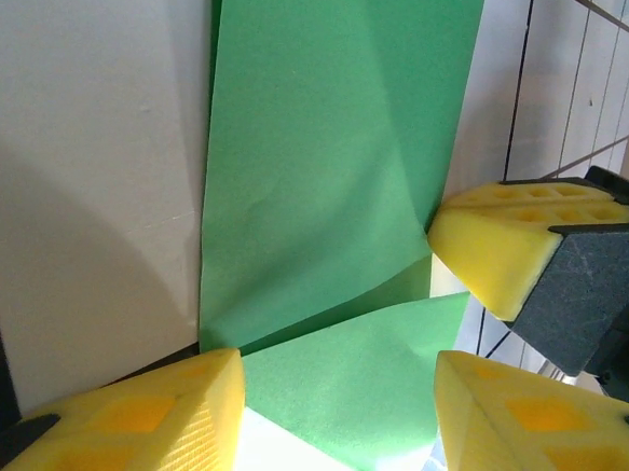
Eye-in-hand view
Is the green paper located at (345, 50) on the gripper's line, within 1.2 in? True or false?
False.

the depth at the green paper located at (345, 50)? Roughly is fine. Reply in plain English.
I'd estimate 4 in.

